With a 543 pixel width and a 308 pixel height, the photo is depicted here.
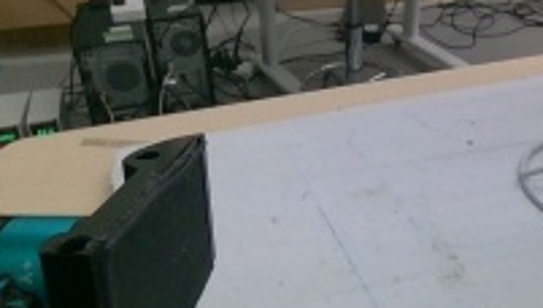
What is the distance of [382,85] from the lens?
23.70 inches

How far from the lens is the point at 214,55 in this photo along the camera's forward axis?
2.185 metres

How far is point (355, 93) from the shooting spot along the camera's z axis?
1.927 feet

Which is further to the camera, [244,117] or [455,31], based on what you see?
[455,31]

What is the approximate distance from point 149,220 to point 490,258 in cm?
31.7

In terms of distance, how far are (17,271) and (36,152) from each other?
0.496 m

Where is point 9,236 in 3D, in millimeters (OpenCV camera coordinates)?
(-33, 10, 81)

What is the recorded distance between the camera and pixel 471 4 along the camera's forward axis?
8.885 feet

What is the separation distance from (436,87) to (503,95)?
0.075 m

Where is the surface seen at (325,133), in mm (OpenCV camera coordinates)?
(47, -17, 497)

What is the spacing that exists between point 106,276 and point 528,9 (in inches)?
115.07

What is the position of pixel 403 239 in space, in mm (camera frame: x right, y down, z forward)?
(86, 55, 374)

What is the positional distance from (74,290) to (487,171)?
1.335 ft

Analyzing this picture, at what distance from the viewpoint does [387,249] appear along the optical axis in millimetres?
367

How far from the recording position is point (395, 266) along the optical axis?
35.4 centimetres

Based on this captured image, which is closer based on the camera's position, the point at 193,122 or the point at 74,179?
the point at 74,179

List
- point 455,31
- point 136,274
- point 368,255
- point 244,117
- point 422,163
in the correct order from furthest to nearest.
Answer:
point 455,31 > point 244,117 > point 422,163 > point 368,255 > point 136,274

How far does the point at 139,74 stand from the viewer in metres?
1.573

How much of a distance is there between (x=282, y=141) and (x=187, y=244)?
1.319 ft

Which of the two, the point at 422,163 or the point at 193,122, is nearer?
the point at 422,163

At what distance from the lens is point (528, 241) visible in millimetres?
360

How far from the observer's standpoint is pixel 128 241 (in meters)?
0.073

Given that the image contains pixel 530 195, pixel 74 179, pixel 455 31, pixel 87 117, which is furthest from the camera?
pixel 455 31
